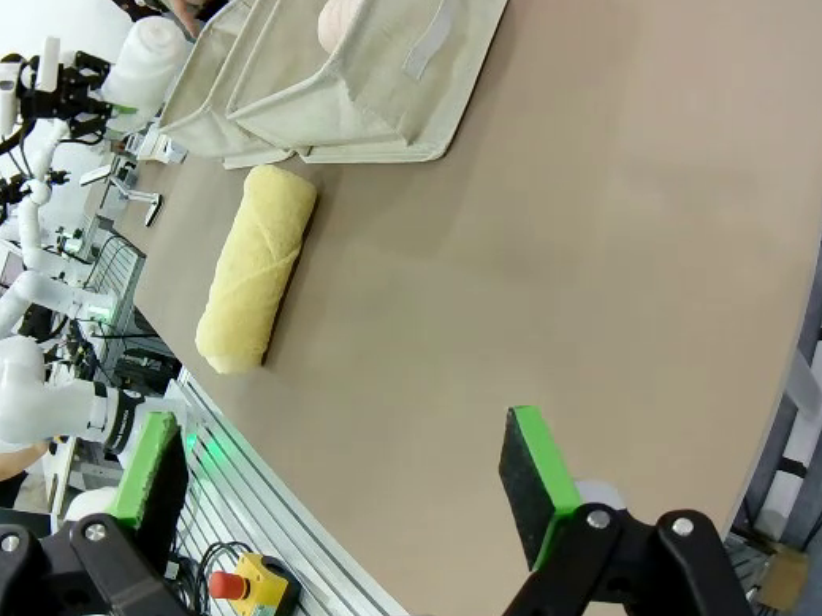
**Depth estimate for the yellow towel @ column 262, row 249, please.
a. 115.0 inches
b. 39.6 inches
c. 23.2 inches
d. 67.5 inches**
c. 23.2 inches

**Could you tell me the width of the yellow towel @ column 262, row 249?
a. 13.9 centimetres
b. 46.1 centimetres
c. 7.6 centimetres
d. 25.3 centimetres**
c. 7.6 centimetres

